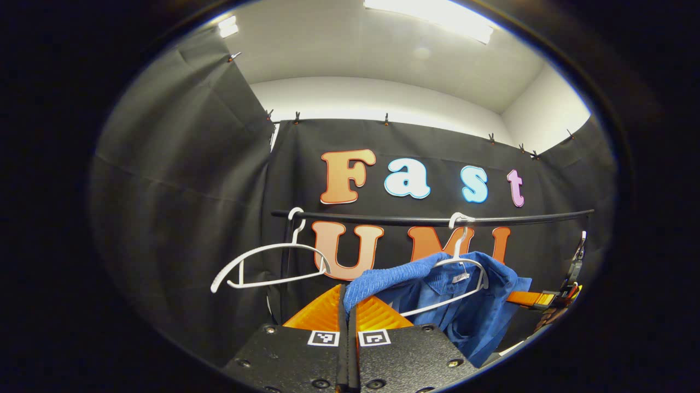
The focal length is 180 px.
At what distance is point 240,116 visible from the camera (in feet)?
1.94

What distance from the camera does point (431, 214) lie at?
0.75 metres

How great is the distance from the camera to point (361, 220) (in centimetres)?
32.7

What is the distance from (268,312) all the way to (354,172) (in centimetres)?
98.0

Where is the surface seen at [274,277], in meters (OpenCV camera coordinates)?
(-0.380, 0.454, 0.750)

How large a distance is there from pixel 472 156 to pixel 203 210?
131.8 centimetres

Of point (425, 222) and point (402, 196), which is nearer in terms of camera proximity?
point (425, 222)

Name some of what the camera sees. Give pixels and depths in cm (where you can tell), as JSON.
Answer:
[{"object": "rail", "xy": [432, 221], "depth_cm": 28.2}, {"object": "blue jacket", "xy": [465, 305]}]

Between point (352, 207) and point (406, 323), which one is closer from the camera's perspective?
point (406, 323)

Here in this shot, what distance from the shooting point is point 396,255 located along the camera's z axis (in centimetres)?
72.7

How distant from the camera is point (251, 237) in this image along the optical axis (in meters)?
0.71

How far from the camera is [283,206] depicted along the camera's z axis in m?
0.84

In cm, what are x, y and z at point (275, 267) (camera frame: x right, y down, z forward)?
(-37.2, 38.9, 76.3)

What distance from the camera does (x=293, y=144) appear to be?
92.2 cm

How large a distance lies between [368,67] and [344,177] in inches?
70.96

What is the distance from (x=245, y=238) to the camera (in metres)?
0.68

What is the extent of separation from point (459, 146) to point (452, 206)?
16.71 inches

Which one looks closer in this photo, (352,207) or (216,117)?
(216,117)
